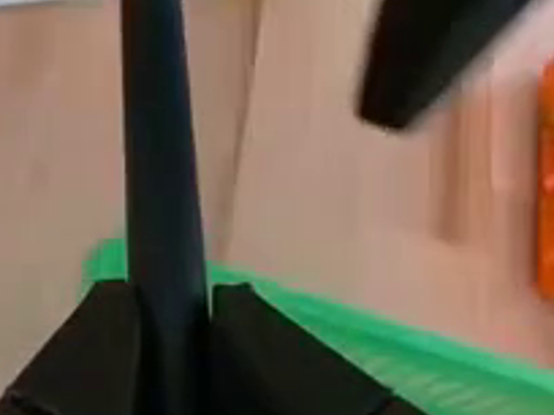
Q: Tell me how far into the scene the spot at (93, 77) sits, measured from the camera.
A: 24.5 centimeters
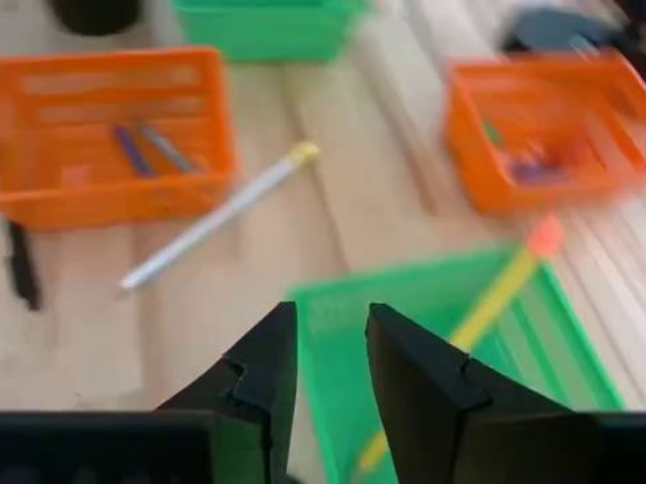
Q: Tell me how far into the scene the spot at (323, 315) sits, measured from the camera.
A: 25.1 centimeters
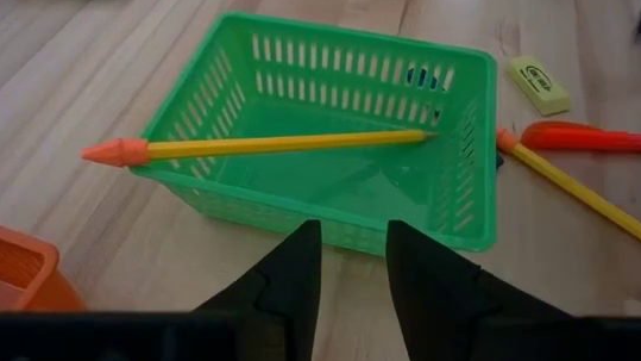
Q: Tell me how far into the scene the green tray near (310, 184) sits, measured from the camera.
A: 22.1 centimeters
